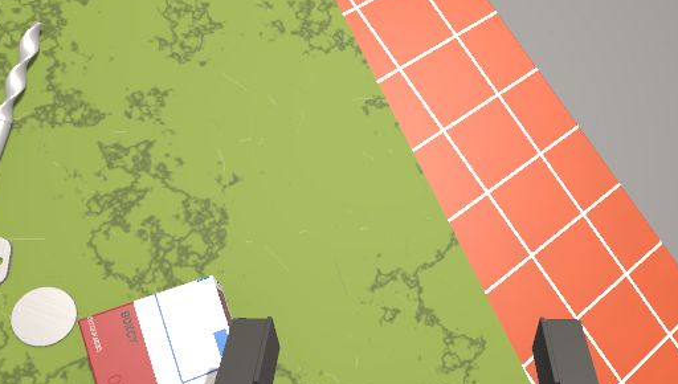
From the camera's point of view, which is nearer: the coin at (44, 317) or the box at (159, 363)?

box

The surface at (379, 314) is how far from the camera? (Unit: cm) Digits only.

27.0

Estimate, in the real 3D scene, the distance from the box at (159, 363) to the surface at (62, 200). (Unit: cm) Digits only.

10.8

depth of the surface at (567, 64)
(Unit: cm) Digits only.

117.2

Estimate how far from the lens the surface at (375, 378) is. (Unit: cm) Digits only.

26.3

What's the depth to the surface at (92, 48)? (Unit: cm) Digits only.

27.9

